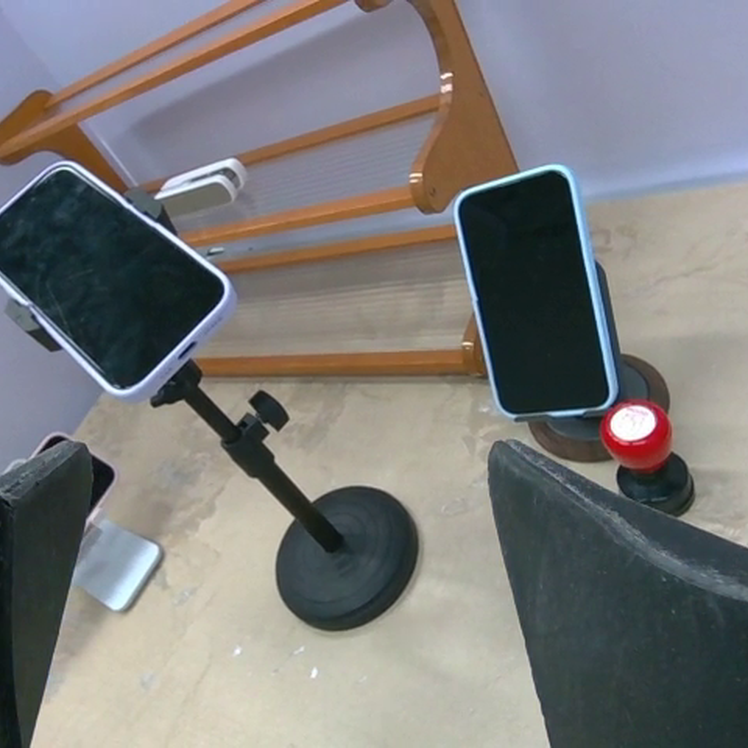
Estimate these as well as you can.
Is a small cleared corner of the counter enough for the phone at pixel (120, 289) if it's enough for the red knob?
no
Holding which one near the lens would still let the robot see more of the scene, the red knob or the phone?
the red knob
Of right or left, which half of the picture lacks the phone?
right
If someone at the camera is told to take the rightmost of the two, which do they pick, the phone or the red knob?
the red knob
Rejecting the object shown lower in the frame, which of the phone or the red knob would be chosen?
the phone
